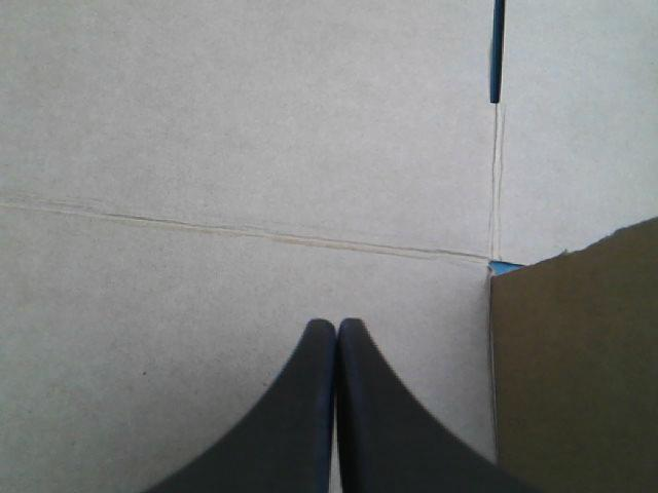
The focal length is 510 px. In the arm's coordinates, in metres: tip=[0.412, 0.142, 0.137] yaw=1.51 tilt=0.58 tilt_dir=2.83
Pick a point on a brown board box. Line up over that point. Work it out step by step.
Brown board box: at (574, 315)
Going straight down, the gripper lands at: (306, 346)
Gap right in the image: about 0.068 m
Gap up in the image: about 0.011 m
Image right, in the arm's axes = (cos(yaw), sin(yaw)) = (cos(1.51), sin(1.51)) = (0.061, 0.998)
Image up, in the arm's axes = (-sin(yaw), cos(yaw)) = (-0.998, 0.061)
Move = gap right * image right + gap up * image up = 0.068 * (0.061, 0.998) + 0.011 * (-0.998, 0.061) = (-0.007, 0.069) m
Goal = tip + move = (0.412, 0.142) + (-0.007, 0.069) = (0.405, 0.211) m
Distance to move = sqrt((-0.007)^2 + 0.069^2) = 0.069 m
Lined up already (within 0.02 m)? 0.069 >= 0.02, so no
